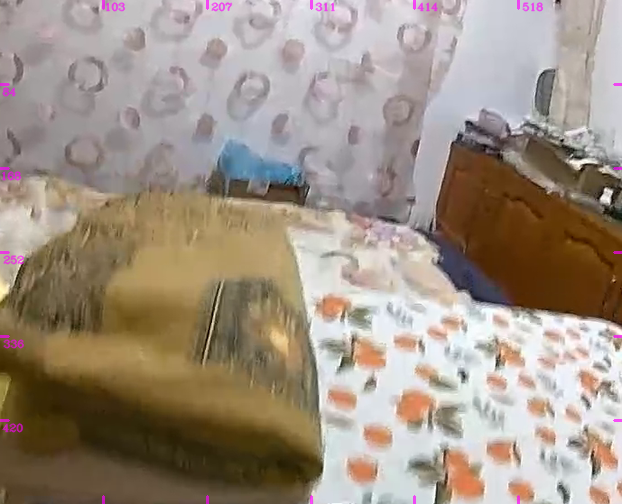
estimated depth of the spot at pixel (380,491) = 0.30m
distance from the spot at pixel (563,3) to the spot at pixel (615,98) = 0.47m
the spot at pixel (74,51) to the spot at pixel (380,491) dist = 2.02m
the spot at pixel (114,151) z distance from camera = 2.06m
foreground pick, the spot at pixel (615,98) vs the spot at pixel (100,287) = the spot at pixel (100,287)
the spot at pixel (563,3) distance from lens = 2.13m
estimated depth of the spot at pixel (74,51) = 1.86m
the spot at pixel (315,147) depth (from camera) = 2.32m
